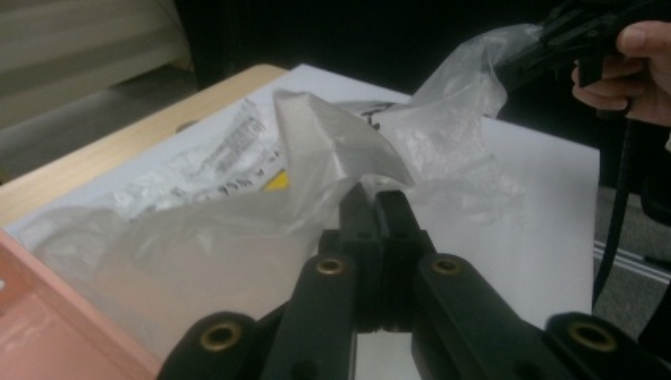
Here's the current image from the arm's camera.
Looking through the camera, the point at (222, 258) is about 30.2 centimetres away.
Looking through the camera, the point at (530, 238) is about 35.5 centimetres away.
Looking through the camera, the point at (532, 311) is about 29.2 centimetres away.
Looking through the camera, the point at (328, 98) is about 55.5 centimetres away.
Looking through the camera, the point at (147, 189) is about 36.3 centimetres away.
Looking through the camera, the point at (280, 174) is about 39.9 centimetres away.
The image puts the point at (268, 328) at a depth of 6.2 centimetres.
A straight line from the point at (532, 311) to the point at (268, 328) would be 30.2 centimetres long.
